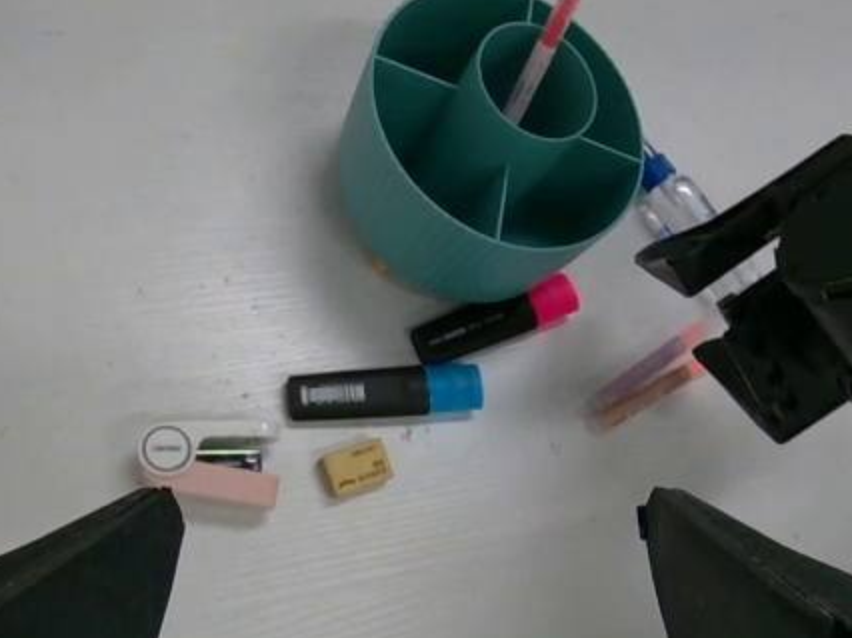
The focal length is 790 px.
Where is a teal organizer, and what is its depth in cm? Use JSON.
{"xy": [473, 205], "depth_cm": 39.7}
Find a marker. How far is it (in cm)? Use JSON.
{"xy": [473, 329], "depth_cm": 43.4}
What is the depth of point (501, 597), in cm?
41.9
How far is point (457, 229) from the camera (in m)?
0.357
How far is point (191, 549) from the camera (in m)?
0.369
